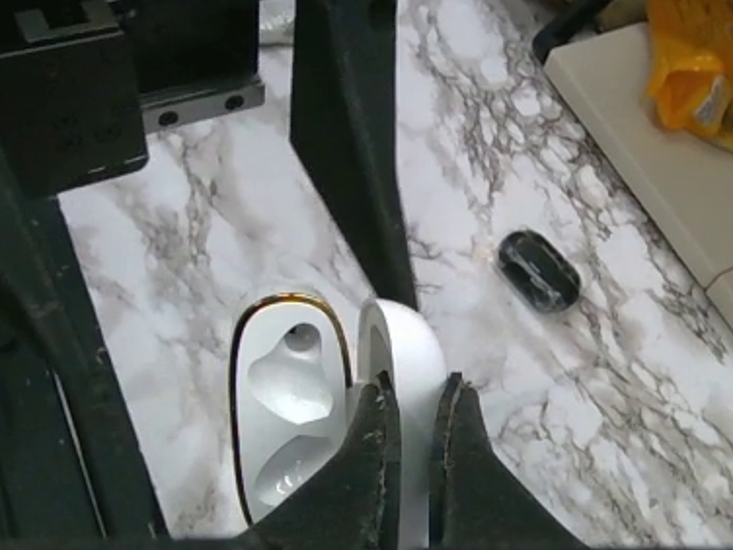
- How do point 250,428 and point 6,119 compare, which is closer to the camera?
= point 250,428
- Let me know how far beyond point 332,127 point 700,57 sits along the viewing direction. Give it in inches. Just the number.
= 12.2
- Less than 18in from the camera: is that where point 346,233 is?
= yes
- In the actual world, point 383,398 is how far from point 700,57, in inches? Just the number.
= 18.8
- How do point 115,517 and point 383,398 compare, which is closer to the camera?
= point 383,398
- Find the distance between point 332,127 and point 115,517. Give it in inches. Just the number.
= 13.4
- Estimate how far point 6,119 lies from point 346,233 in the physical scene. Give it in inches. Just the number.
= 3.5
